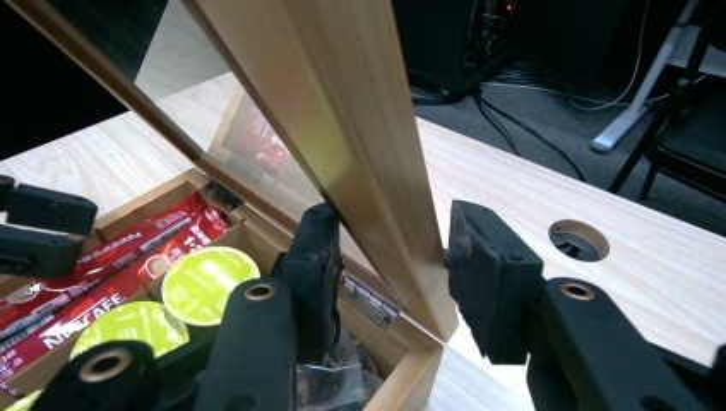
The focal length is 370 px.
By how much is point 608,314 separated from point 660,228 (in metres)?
0.365

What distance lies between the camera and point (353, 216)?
89mm

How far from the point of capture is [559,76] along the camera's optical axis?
1740mm

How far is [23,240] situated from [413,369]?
19.7 centimetres

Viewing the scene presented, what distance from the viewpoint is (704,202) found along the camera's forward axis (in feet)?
4.183

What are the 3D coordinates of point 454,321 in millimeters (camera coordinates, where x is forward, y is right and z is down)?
(181, 45, 56)

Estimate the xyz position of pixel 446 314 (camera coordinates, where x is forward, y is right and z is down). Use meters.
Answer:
(0.166, 0.037, 0.049)

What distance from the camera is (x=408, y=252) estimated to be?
0.295 ft

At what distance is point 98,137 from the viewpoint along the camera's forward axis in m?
0.467

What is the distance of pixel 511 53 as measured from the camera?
1983 mm

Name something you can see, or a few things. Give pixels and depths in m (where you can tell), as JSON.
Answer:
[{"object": "raised glass-paned lid", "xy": [343, 129]}, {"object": "hinge", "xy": [368, 298], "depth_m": 0.204}]

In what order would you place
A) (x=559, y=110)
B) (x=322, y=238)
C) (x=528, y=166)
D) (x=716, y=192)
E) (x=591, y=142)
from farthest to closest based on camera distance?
(x=559, y=110)
(x=591, y=142)
(x=716, y=192)
(x=528, y=166)
(x=322, y=238)

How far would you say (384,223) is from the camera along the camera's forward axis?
80 millimetres

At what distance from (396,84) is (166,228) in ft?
0.739

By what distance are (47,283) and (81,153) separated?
30.4 centimetres

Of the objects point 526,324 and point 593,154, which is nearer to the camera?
point 526,324

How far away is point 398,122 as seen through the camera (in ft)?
0.215

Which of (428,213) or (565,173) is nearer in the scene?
(428,213)
